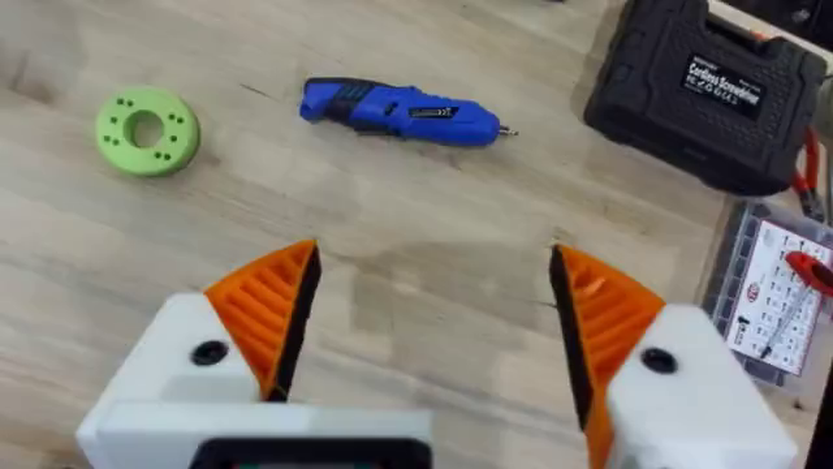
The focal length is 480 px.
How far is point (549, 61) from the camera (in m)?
0.545
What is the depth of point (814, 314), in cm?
52.8
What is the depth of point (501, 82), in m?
0.536
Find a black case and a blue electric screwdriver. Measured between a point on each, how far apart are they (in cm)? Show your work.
Black case: pixel (726, 136), depth ≈ 50.0 cm
Blue electric screwdriver: pixel (378, 108), depth ≈ 47.4 cm
Gap in the image plane ≈ 36.5 cm
Depth gap = 50.0 − 47.4 = 2.6 cm
Distance = √(gap in the image plane² + depth gap²) = √(36.5² + 2.6²) = 36.6 cm
